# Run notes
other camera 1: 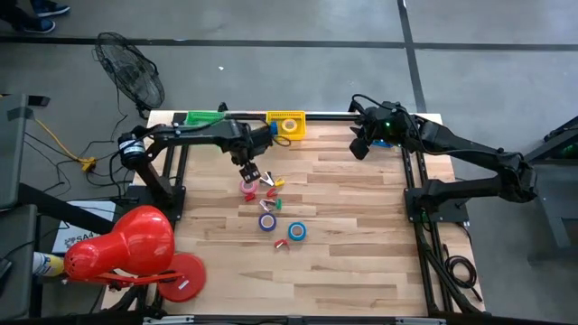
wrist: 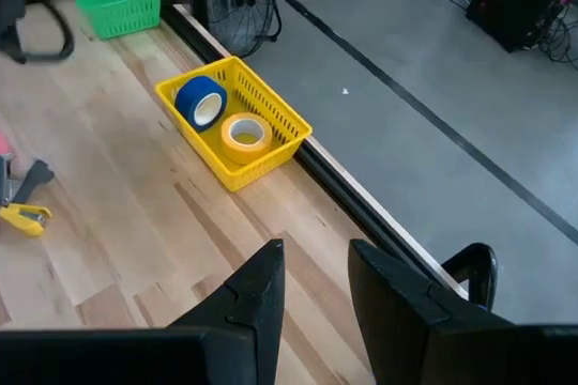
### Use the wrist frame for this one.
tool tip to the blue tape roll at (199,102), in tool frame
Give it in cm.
You'd move 11.0 cm left, 1.5 cm up and 30.1 cm forward.

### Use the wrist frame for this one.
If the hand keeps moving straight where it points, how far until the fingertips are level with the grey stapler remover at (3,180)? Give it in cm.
Approximately 22.5 cm.

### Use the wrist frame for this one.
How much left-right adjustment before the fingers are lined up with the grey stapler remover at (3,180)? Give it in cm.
Roughly 29.4 cm left for the grey stapler remover at (3,180).

